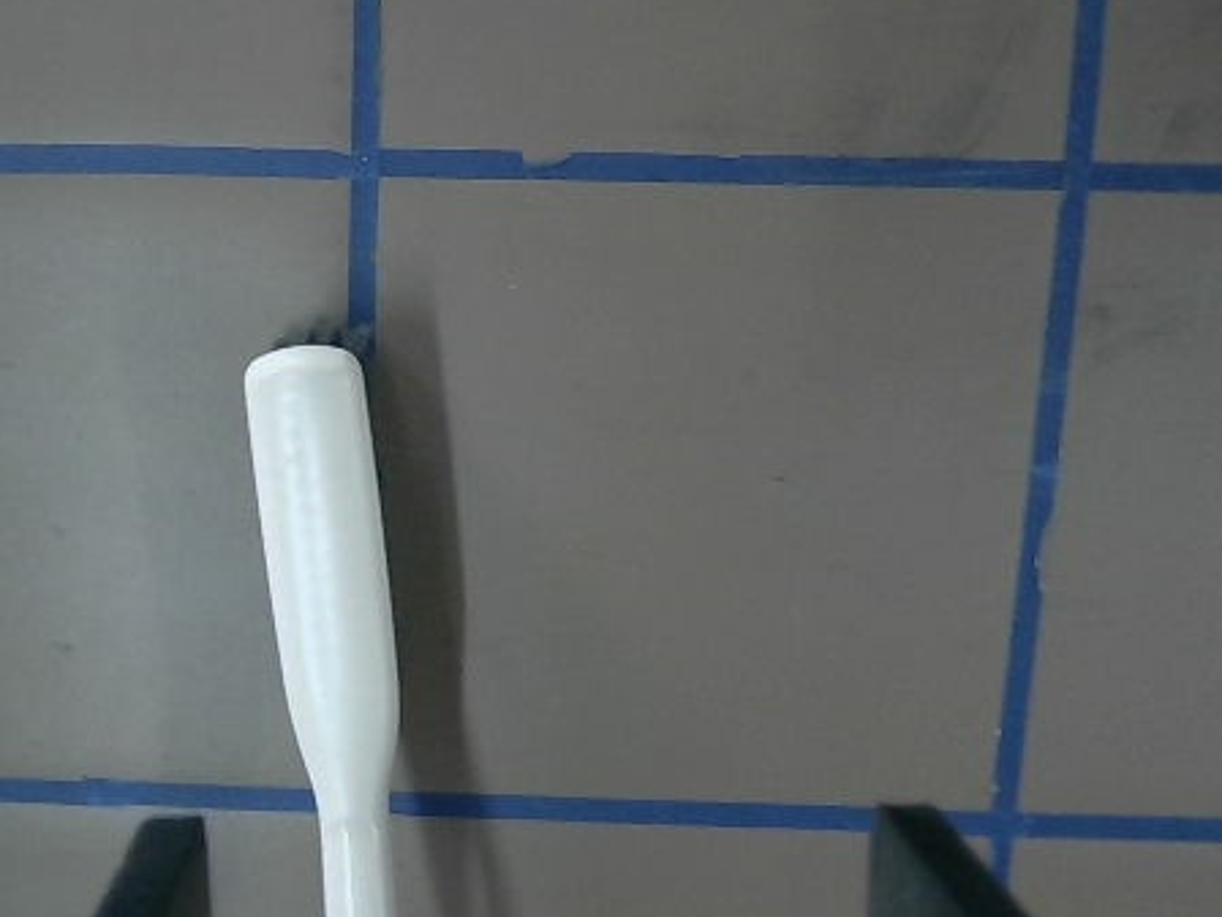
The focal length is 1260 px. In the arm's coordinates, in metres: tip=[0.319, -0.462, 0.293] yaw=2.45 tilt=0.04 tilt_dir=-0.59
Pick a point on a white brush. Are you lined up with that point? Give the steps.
White brush: pixel (317, 491)
Spot straight below the gripper: (510, 479)
Offset right in the image ≈ -0.062 m
Offset up in the image ≈ 0.006 m
Image right, in the arm's axes = (cos(yaw), sin(yaw)) = (cos(2.45), sin(2.45)) = (-0.770, 0.638)
Image up, in the arm's axes = (-sin(yaw), cos(yaw)) = (-0.638, -0.770)
Move = offset right * image right + offset up * image up = -0.062 * (-0.770, 0.638) + 0.006 * (-0.638, -0.770) = (0.044, -0.044) m
Target = tip + move = (0.319, -0.462) + (0.044, -0.044) = (0.363, -0.506) m
Distance to move = sqrt(0.044^2 + (-0.044)^2) = 0.062 m
Lined up (within 0.02 m)? 0.062 >= 0.02, so no
